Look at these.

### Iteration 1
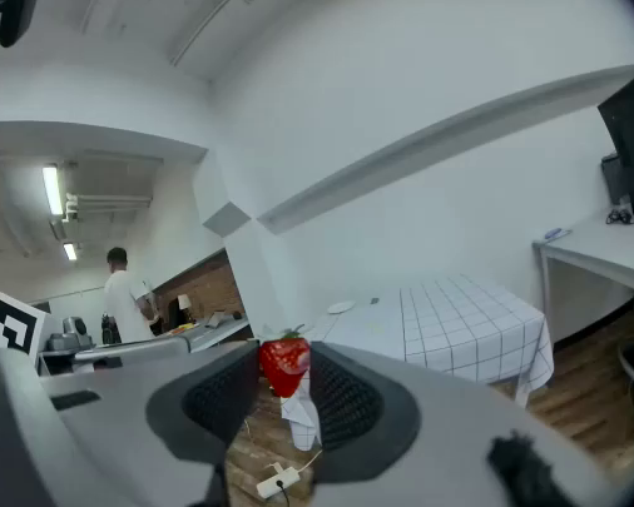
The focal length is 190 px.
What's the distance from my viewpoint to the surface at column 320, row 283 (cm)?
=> 131.1 centimetres
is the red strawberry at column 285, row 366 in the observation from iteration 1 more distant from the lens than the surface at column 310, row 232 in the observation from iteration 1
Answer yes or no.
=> no

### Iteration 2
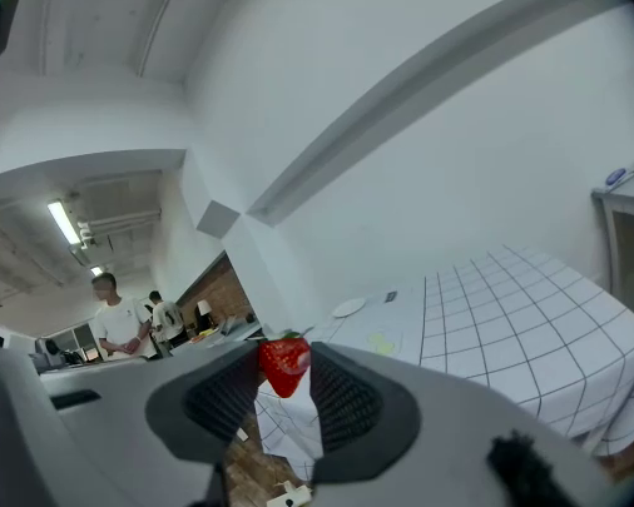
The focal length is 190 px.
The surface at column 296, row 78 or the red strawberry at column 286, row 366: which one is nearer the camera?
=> the red strawberry at column 286, row 366
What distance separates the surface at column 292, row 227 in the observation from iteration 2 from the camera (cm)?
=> 114.9 centimetres
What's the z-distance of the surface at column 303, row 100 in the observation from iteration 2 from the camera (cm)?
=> 70.5 centimetres
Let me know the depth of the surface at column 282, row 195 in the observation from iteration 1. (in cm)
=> 116.7 centimetres
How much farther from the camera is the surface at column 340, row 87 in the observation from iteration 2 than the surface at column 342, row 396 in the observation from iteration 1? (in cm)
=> 53.2 centimetres
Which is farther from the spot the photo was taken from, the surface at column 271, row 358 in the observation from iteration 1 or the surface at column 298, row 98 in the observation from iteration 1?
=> the surface at column 298, row 98 in the observation from iteration 1
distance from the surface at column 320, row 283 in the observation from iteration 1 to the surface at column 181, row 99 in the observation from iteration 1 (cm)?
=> 191.8 centimetres
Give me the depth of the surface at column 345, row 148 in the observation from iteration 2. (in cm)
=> 83.4 centimetres
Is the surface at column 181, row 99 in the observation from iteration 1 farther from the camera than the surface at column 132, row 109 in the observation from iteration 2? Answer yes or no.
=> yes
